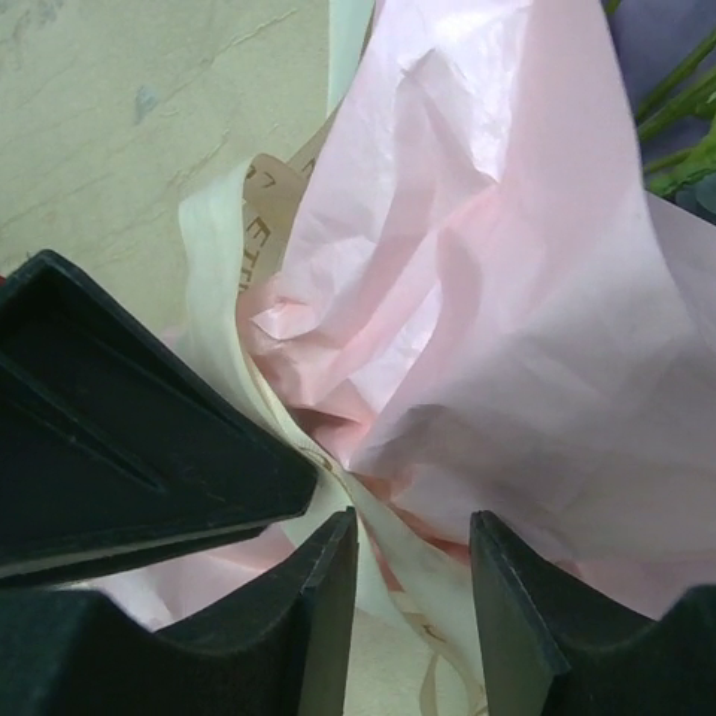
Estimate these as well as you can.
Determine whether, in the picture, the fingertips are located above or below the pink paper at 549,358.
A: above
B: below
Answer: B: below
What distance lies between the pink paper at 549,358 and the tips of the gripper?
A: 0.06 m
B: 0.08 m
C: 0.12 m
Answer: A: 0.06 m
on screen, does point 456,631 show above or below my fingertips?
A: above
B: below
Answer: B: below
